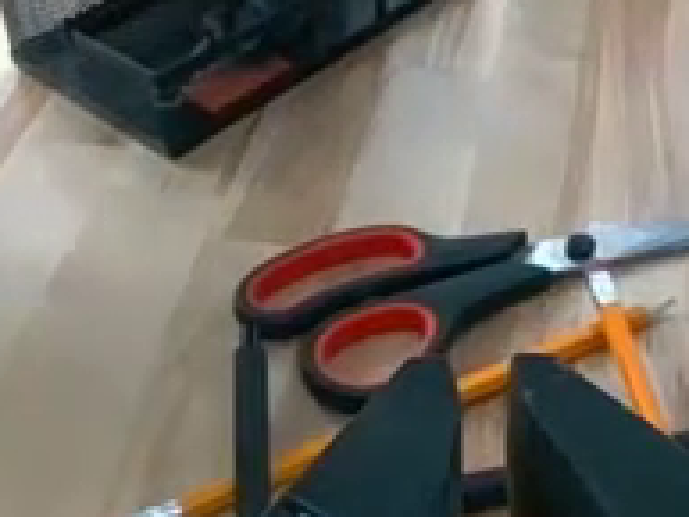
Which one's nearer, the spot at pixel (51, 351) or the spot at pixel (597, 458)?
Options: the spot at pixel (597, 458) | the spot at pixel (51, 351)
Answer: the spot at pixel (597, 458)
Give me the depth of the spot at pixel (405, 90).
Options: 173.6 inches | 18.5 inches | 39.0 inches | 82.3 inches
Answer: 18.5 inches
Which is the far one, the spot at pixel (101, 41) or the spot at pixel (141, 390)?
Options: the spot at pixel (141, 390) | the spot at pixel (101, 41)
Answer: the spot at pixel (101, 41)
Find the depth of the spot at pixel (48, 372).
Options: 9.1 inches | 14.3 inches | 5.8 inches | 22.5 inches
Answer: 14.3 inches
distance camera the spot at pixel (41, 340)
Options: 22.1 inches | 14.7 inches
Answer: 14.7 inches
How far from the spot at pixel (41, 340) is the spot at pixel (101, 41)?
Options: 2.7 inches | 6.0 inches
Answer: 6.0 inches
